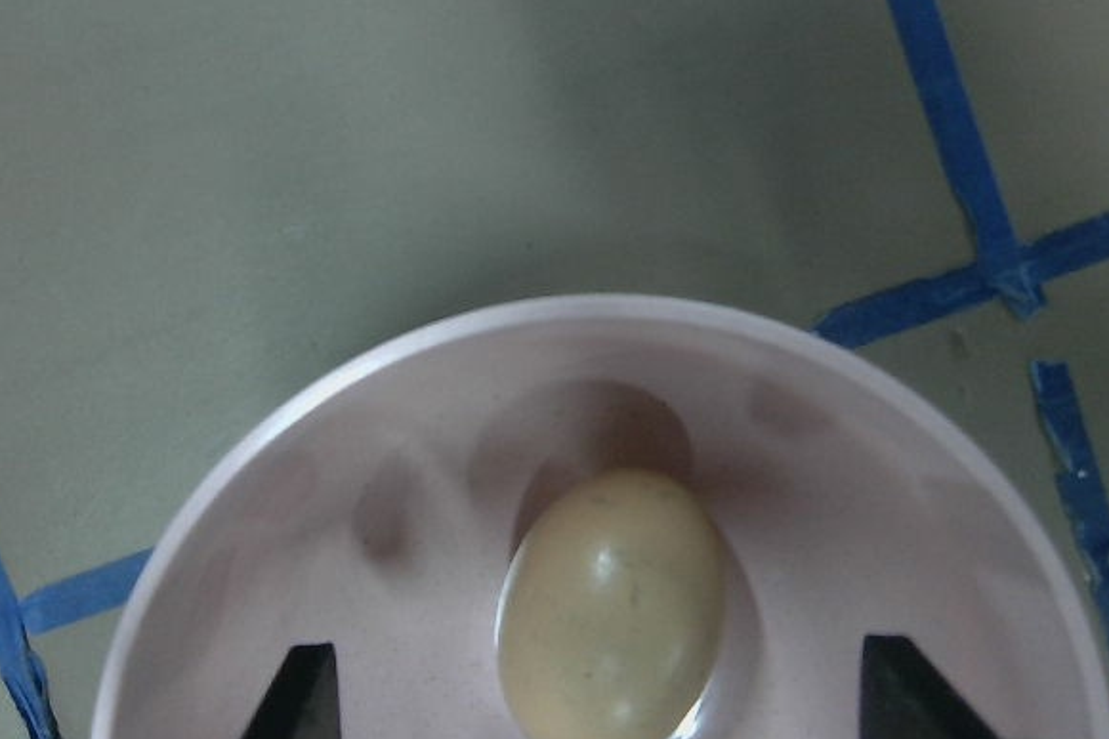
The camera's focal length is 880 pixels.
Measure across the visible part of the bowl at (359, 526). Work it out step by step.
Real size ≈ 12.9 cm
Edge pixels: (157, 549), (1052, 549)
Size in pixels = 1052 - 157 = 895 px
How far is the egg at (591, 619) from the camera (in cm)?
16.8
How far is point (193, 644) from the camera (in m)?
0.145
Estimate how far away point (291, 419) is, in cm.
12.8
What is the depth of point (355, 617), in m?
0.184
